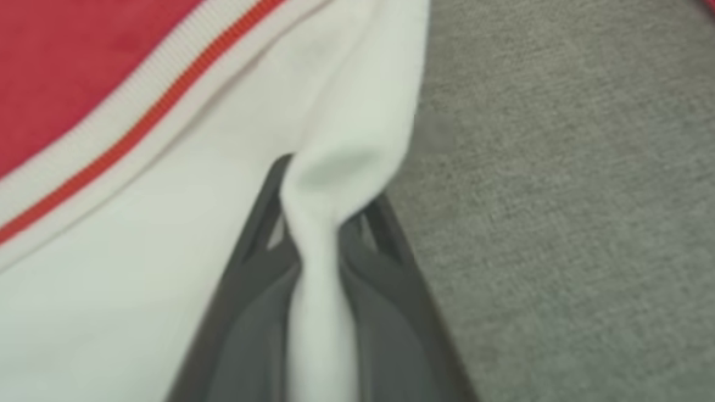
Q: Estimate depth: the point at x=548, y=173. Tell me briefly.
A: Close to 12.4 cm.
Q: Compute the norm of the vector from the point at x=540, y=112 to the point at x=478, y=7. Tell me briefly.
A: 3.3 cm or so.
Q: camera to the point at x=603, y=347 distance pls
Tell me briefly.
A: Estimated at 10.9 cm.
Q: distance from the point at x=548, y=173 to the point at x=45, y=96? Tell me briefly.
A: Around 10.4 cm, point to point.
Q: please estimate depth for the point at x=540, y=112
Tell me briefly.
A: Approximately 13.1 cm.
